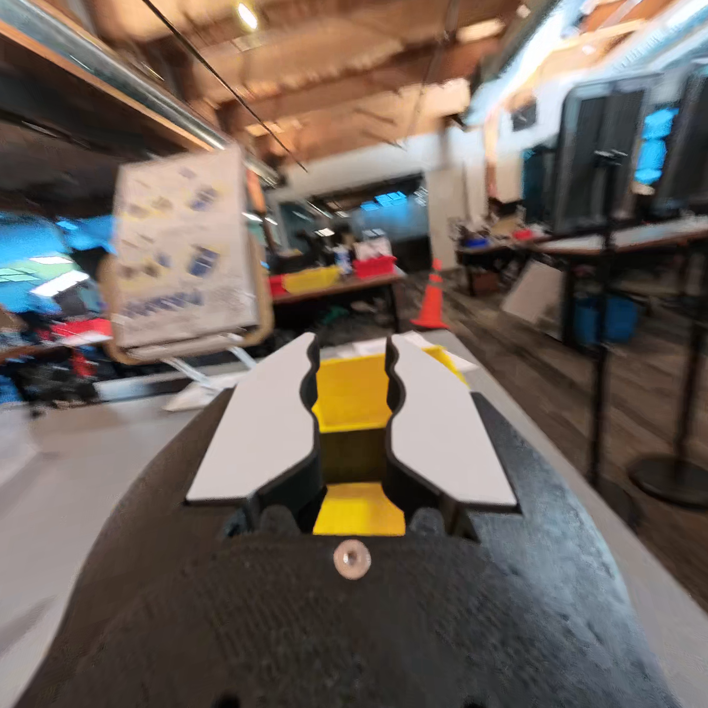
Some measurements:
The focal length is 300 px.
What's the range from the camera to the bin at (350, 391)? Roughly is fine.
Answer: 45 cm, roughly.
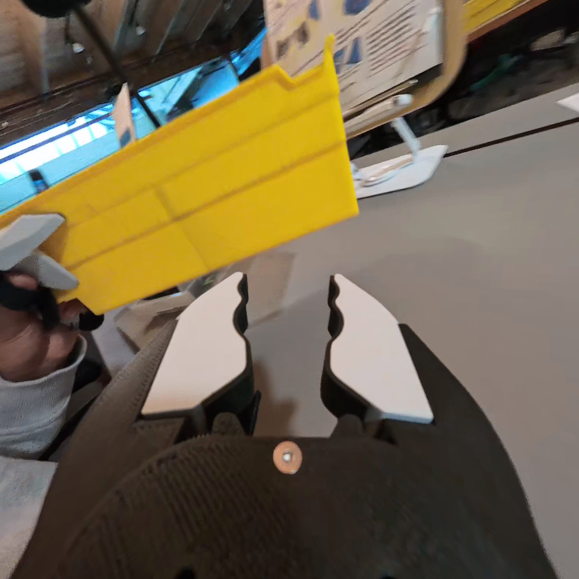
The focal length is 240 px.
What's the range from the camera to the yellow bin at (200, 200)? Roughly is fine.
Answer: 19 cm, roughly.
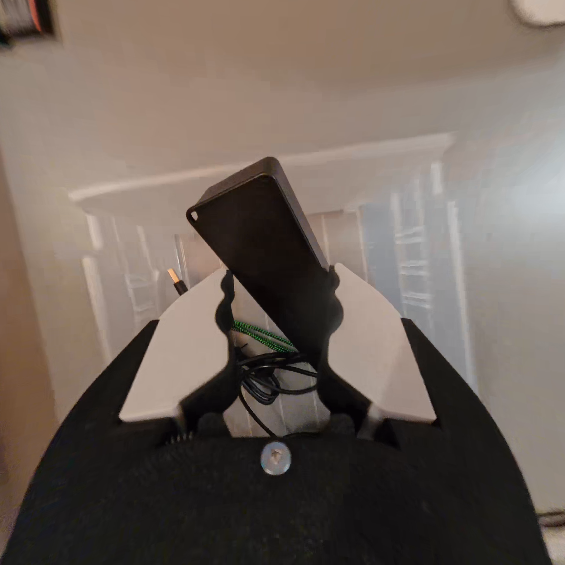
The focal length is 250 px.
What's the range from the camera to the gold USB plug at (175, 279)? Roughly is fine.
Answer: 22 cm, roughly.
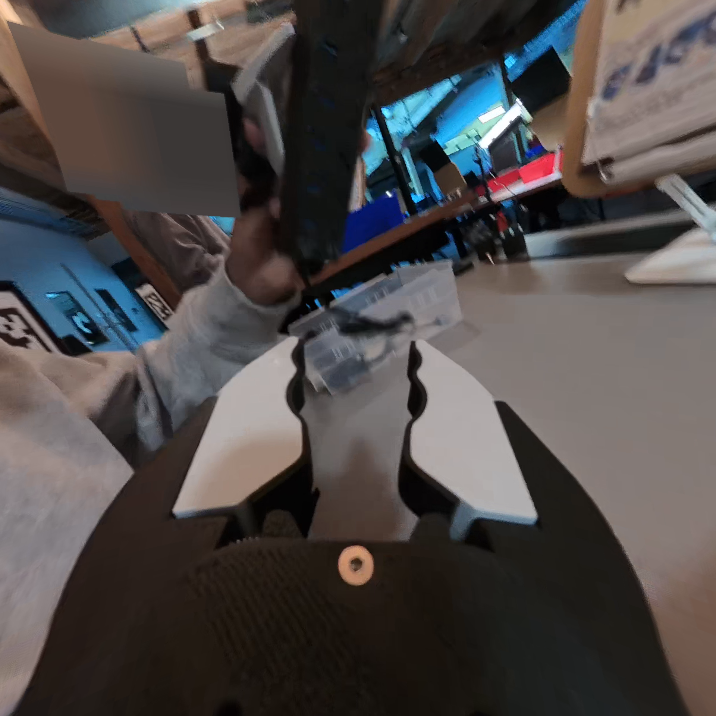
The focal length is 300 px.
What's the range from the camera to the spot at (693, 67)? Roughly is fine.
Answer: 27 cm, roughly.
